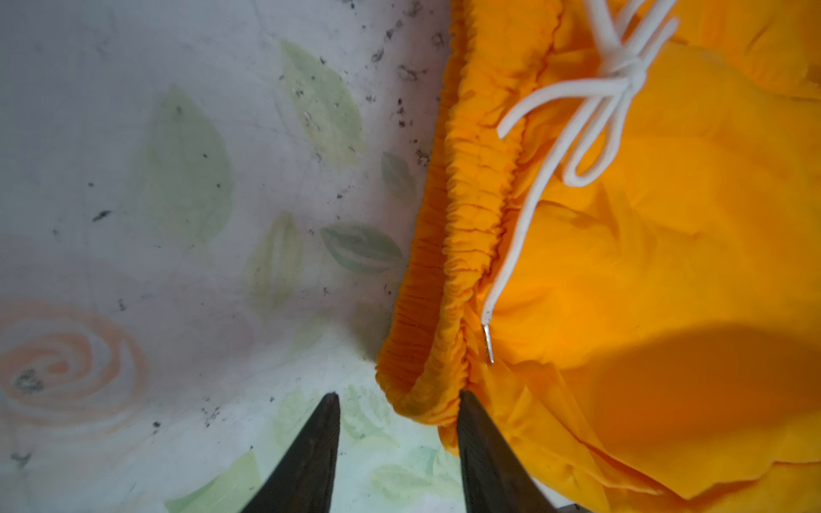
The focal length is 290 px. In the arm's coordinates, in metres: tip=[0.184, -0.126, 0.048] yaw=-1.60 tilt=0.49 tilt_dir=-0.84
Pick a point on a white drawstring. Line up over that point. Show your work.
White drawstring: at (608, 93)
Where the gripper would land: (385, 391)
Offset right in the image ~ 0.068 m
Offset up in the image ~ 0.097 m
Image right, in the arm's axes = (cos(yaw), sin(yaw)) = (cos(-1.60), sin(-1.60)) = (-0.029, -1.000)
Image up, in the arm's axes = (-sin(yaw), cos(yaw)) = (1.000, -0.029)
Move = offset right * image right + offset up * image up = 0.068 * (-0.029, -1.000) + 0.097 * (1.000, -0.029) = (0.095, -0.071) m
Target = tip + move = (0.184, -0.126) + (0.095, -0.071) = (0.279, -0.197) m
Length of the move = sqrt(0.095**2 + (-0.071)**2) = 0.119 m
Already lined up (within 0.02 m)? 0.119 >= 0.02, so no
